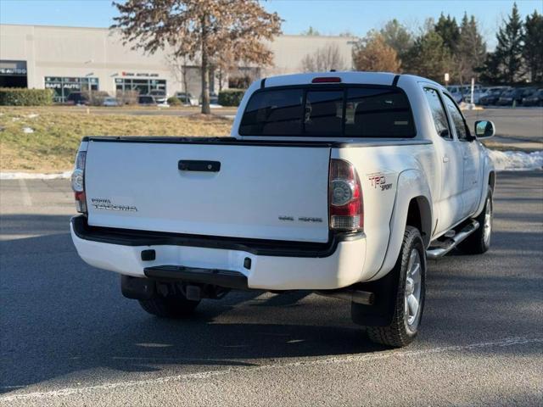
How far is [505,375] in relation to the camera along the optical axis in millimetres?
4250

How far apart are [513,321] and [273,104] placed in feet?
9.49

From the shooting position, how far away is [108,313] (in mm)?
5633

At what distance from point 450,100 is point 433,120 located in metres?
1.20

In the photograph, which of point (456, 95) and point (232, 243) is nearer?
point (232, 243)

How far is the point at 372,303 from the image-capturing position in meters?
4.33

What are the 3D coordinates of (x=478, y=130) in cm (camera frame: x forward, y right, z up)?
(734, 239, 85)

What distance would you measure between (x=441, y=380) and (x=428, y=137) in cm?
219

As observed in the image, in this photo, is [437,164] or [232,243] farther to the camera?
[437,164]

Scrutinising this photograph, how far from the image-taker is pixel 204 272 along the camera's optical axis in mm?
4105

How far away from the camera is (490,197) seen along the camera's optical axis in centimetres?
812

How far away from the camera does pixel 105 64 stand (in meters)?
71.7

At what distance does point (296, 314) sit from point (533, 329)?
1965mm

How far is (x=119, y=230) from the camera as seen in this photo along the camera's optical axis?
450 cm

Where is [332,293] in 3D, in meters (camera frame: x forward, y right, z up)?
(4.25, 0.41, -0.61)

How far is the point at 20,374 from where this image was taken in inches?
170

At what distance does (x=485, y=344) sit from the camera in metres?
4.82

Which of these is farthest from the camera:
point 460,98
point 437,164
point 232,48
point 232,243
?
point 460,98

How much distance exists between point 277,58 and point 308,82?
7019cm

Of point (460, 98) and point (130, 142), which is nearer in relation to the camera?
point (130, 142)

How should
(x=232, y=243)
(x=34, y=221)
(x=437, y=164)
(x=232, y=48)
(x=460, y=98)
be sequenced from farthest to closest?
(x=460, y=98) → (x=232, y=48) → (x=34, y=221) → (x=437, y=164) → (x=232, y=243)

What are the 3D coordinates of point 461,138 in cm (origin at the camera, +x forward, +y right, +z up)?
(664, 199, 68)

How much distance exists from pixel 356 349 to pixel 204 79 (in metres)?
27.9
